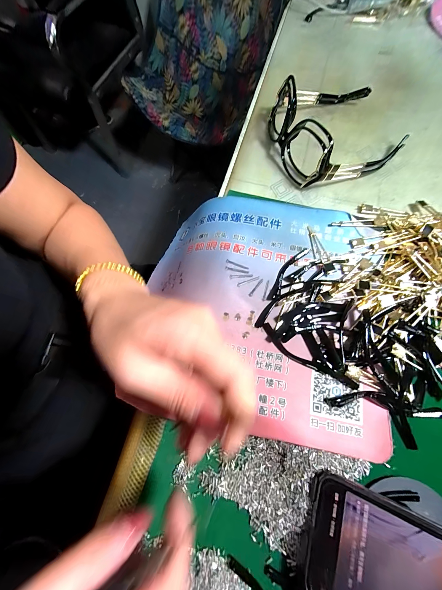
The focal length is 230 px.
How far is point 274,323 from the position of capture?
0.243m

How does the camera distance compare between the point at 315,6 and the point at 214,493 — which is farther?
the point at 315,6

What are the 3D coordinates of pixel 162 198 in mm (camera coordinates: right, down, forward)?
(-317, -529, 1266)

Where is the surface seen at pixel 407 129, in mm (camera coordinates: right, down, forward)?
(254, -226, 306)

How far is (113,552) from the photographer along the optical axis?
127 mm

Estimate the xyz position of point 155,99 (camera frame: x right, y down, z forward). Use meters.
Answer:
(-0.259, -0.776, 0.914)

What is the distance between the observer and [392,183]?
296mm

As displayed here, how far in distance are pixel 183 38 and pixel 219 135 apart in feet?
1.295

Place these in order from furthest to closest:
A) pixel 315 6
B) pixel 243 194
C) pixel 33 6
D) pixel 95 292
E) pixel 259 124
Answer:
pixel 33 6, pixel 315 6, pixel 259 124, pixel 243 194, pixel 95 292

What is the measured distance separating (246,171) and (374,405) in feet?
0.994

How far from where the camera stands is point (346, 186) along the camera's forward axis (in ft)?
0.968

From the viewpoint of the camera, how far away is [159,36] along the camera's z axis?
0.884 m

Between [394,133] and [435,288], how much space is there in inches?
9.26

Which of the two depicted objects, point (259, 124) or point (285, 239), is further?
point (259, 124)

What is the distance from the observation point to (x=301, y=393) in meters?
0.222

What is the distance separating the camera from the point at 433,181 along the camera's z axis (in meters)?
0.295

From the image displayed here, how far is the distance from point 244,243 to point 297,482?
227mm

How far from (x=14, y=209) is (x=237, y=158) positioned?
0.261 m

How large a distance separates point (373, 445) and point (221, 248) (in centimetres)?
23.6

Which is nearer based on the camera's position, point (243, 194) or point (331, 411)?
point (331, 411)

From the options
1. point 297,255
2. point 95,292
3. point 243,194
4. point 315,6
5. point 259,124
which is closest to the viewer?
point 95,292

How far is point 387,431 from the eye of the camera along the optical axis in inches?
8.13

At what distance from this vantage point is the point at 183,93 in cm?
97.0
